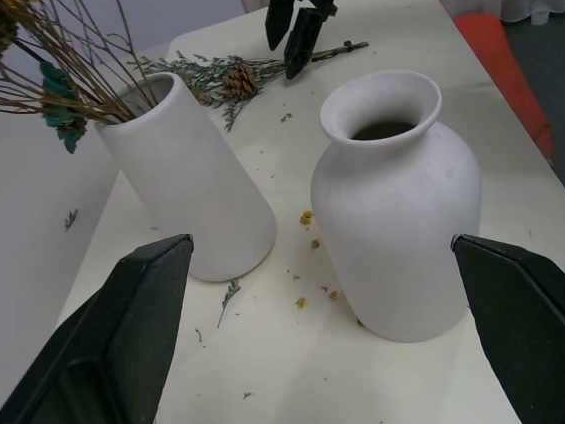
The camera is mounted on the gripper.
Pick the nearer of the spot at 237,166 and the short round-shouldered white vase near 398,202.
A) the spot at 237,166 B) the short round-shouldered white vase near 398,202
B
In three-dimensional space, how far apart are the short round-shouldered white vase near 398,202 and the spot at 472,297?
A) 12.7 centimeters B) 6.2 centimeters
B
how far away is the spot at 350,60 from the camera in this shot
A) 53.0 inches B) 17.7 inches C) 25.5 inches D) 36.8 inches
B
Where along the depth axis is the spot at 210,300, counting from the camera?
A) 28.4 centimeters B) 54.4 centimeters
A
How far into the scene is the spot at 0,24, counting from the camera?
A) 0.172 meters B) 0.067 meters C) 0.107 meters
A
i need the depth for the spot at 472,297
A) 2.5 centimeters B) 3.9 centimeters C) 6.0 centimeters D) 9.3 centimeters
D
